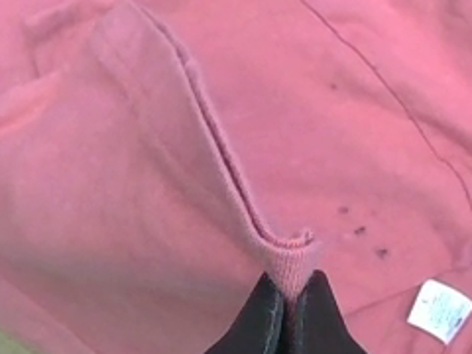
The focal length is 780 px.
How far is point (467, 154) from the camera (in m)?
0.384
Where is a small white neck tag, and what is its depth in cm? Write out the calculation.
Location: (439, 309)
Edges: (415, 296), (462, 324)
Span in the image = √((462 - 415)² + (324 - 296)²) = 55 px
True span ≈ 2.8 cm
Distance from the camera = focal length × true span / span in the image = 780 × 2.8 / 55 = 39.7 cm
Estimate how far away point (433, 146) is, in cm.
38.6
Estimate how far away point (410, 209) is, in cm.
38.6
